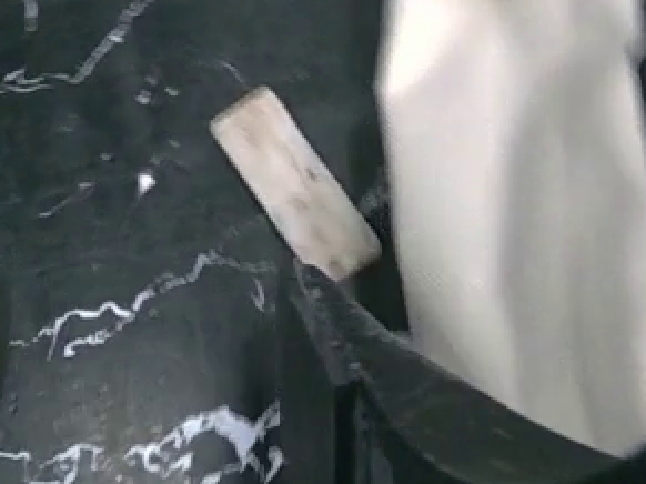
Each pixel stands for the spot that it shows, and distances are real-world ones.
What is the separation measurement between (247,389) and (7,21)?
0.133m

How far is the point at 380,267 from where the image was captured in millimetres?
265

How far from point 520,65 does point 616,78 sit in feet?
0.077

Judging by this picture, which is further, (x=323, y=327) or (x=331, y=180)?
(x=331, y=180)

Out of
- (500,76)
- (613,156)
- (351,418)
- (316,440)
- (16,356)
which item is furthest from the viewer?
(16,356)

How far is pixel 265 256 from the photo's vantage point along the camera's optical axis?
268 millimetres

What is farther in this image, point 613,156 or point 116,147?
point 116,147

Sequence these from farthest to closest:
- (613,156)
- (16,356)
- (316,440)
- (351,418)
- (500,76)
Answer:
1. (16,356)
2. (500,76)
3. (613,156)
4. (316,440)
5. (351,418)

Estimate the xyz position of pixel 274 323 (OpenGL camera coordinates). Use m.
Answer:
(-0.014, -0.022, -0.265)

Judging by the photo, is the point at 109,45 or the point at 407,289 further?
the point at 109,45

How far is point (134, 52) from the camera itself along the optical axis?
280 mm

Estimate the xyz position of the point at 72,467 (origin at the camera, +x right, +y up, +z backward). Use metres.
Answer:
(-0.068, -0.061, -0.259)

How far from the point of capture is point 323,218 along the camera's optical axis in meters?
0.263

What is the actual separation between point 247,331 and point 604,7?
12.1 centimetres

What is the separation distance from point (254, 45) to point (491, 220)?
0.099 meters

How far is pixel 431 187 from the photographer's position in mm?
221

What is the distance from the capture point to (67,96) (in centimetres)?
27.8

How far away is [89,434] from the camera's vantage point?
260 millimetres

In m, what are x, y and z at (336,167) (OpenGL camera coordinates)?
(0.003, 0.021, -0.272)

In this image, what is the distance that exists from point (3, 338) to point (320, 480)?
2.46 inches

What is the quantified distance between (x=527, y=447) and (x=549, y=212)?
13.7 centimetres

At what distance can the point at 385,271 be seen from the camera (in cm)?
26.5

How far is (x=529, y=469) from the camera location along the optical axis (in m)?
0.072
